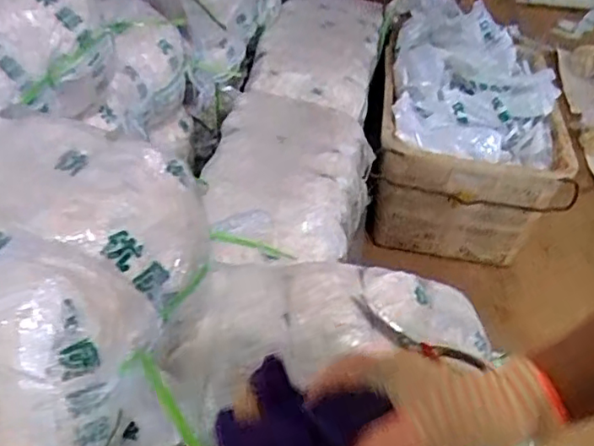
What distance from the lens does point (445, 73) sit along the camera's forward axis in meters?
1.575

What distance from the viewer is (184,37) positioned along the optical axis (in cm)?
120.7

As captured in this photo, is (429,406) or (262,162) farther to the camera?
(262,162)

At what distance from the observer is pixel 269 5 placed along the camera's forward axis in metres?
1.456

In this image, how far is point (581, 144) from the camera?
2.117 meters

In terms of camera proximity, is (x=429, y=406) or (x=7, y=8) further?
(x=7, y=8)

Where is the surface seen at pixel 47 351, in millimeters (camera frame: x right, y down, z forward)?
(-166, 86, 395)

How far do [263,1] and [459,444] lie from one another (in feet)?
4.070

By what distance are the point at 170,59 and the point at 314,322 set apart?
2.463 ft

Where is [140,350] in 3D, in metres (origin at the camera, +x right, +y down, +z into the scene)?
(-0.119, 0.096, 0.450)

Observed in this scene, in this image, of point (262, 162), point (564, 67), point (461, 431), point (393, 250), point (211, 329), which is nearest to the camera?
point (461, 431)

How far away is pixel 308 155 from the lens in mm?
1151

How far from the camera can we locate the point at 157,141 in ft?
4.097

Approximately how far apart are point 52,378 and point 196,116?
101.5 cm

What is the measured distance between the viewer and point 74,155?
1.714 ft

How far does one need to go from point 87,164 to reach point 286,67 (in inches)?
38.54

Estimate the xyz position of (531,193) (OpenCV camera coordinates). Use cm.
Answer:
(58.4, -7.2, 149.3)

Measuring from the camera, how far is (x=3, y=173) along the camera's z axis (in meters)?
0.486

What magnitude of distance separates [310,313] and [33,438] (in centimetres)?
30.9

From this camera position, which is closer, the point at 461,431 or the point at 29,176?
the point at 461,431

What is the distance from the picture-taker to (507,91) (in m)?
1.503

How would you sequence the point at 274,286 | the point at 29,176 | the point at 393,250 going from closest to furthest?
the point at 29,176 → the point at 274,286 → the point at 393,250

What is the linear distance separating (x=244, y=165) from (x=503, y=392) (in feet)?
2.685
